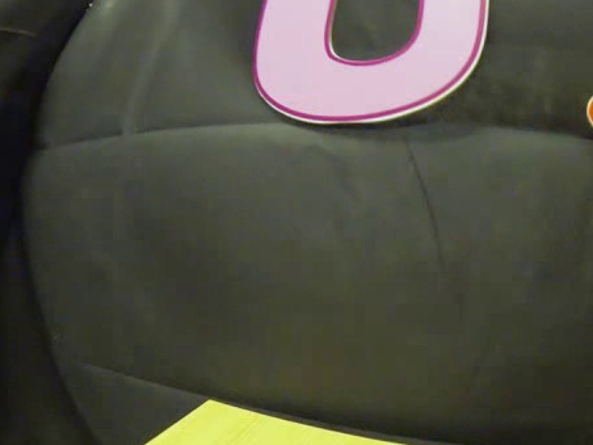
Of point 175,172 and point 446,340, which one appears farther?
point 175,172

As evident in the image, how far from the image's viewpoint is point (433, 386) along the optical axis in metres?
0.34

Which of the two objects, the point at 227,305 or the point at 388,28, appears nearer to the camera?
the point at 388,28

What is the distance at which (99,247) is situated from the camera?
20.75 inches

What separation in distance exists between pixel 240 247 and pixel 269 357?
0.13 m

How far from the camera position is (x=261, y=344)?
0.42 m

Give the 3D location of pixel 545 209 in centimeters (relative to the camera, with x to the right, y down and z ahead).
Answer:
(19.7, -1.9, 29.3)

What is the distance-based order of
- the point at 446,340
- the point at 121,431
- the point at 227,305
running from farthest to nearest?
the point at 121,431
the point at 227,305
the point at 446,340

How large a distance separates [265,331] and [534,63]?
1.266 ft

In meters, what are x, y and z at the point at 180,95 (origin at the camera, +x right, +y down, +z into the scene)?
(-0.155, -0.179, 0.485)

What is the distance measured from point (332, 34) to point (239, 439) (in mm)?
460

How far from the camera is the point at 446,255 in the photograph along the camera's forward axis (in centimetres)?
33.4

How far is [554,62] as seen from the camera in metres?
0.29

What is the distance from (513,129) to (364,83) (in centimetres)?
14.8

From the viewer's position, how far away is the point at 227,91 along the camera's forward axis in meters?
0.45

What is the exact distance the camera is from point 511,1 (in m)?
0.30

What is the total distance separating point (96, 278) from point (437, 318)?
1.480 feet

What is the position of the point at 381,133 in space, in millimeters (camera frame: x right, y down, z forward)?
(71, -92, 364)

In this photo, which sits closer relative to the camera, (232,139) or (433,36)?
(433,36)

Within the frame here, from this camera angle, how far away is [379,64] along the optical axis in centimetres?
37.1

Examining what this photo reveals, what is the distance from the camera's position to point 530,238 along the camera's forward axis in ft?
0.98

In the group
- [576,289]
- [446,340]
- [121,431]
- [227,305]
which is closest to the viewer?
[576,289]

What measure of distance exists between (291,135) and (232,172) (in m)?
0.08
